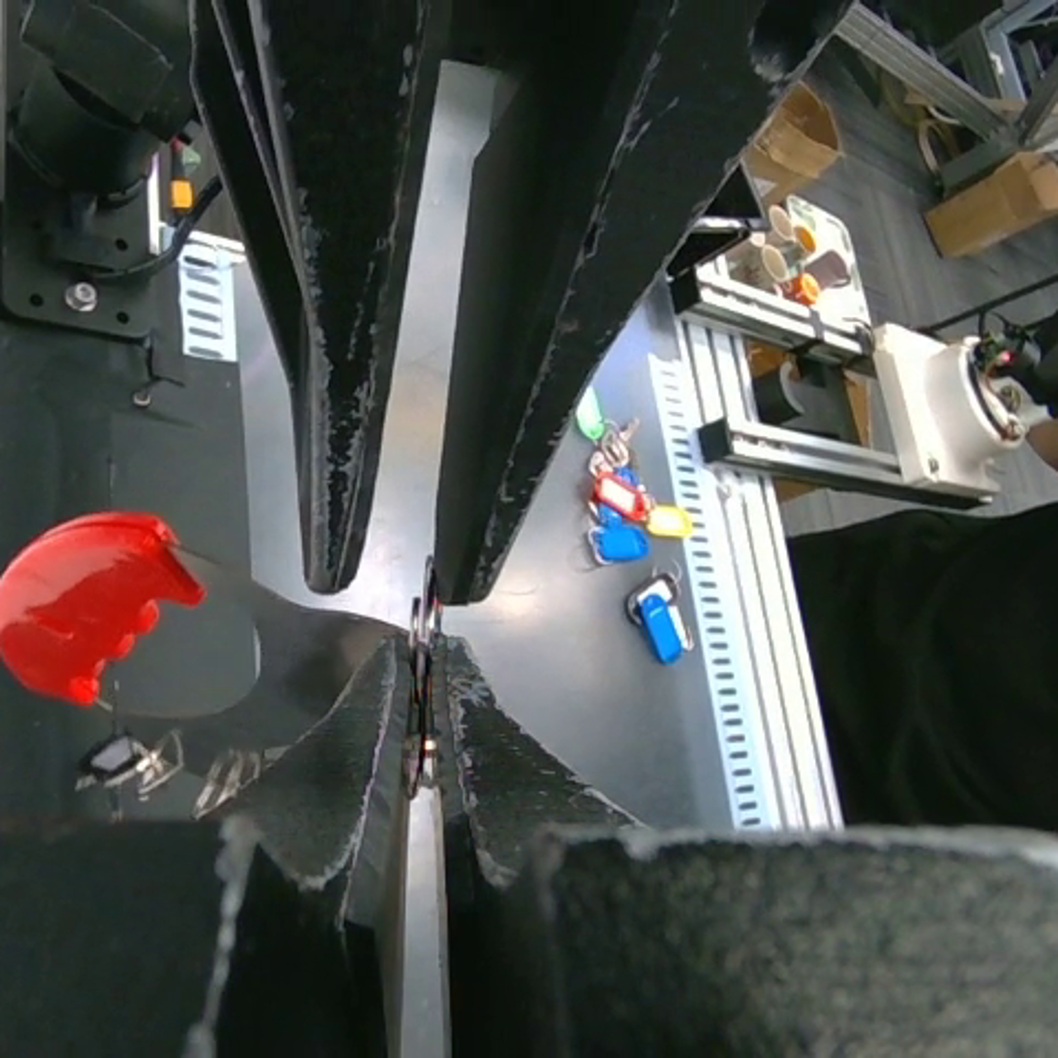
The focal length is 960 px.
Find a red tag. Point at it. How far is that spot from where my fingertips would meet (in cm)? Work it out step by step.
Where the fingertips would meet: at (430, 657), depth ≈ 14.9 cm
Red tag: at (80, 589), depth ≈ 16.2 cm
Forward = object depth - fingertip depth = 16.2 - 14.9 = 1.3 cm
Right of the fingertips ≈ -6.0 cm
Down from the fingertips ≈ -1.0 cm
Total distance = √(forward² + right² + down²) = √(1.3² + (-6.0)² + (-1.0)²) = 6.2 cm
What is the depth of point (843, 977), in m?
0.030
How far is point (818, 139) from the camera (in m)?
2.398
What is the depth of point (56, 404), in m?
0.434
